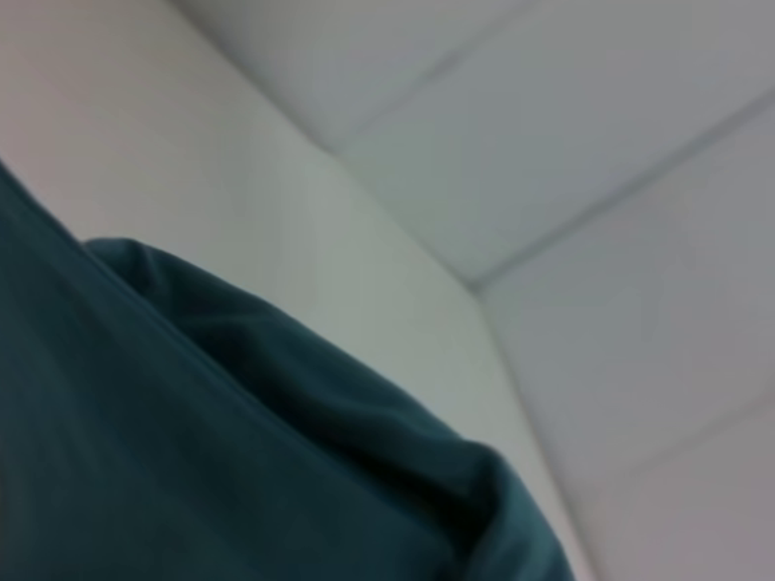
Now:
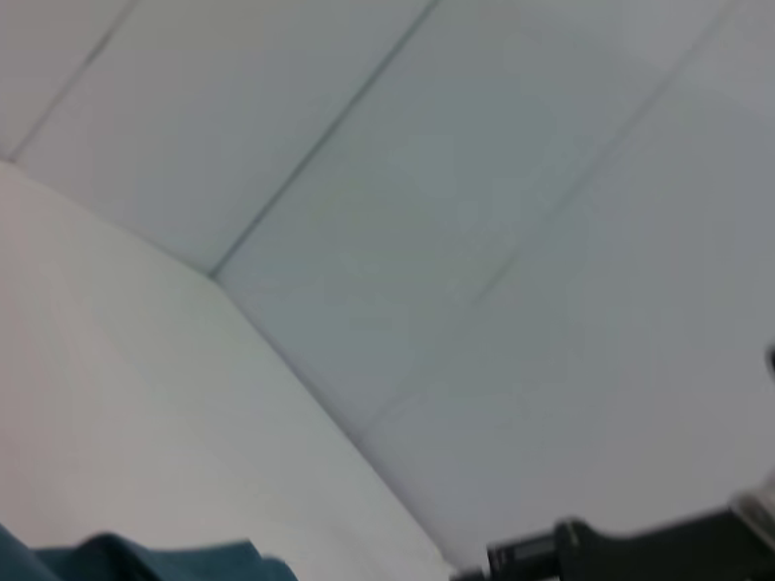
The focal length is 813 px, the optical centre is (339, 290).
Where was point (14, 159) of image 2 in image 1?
[327, 151]
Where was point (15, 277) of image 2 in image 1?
[306, 293]
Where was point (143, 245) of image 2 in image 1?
[417, 251]
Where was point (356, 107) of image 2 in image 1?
[677, 161]
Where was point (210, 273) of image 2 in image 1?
[469, 285]
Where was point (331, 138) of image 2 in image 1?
[638, 187]
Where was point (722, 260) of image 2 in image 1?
out of view
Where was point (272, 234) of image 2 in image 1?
[544, 268]
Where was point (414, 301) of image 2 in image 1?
[680, 390]
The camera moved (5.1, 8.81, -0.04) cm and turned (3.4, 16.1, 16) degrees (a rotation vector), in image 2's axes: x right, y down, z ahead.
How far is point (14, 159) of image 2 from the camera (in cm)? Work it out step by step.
Match in image 1: (327, 151)
Lens distortion: small
Without the rotation = (327, 151) rotated by (-3.4, -16.1, -16) degrees = (62, 236)
Disparity in y = 236 − 159 = 77 px
Pixels from centre = 236 − 290 = -54 px
Depth = (focal length × move down − pixels from centre × move ahead) / disparity = (813 × 8.81 − (-54) × (-0.04)) / 77 = (7162.53 − 2.16) / 77 = 7160.37 / 77 = 93.0 cm
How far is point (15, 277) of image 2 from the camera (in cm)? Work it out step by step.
Match in image 1: (306, 293)
Lens distortion: small
Without the rotation = (306, 293) rotated by (-3.4, -16.1, -16) degrees = (80, 385)
Disparity in y = 385 − 277 = 108 px
Pixels from centre = 385 − 290 = 95 px
Depth = (focal length × move down − pixels from centre × move ahead) / disparity = (813 × 8.81 − 95 × (-0.04)) / 108 = (7162.53 − (-3.8)) / 108 = 7166.33 / 108 = 66.4 cm
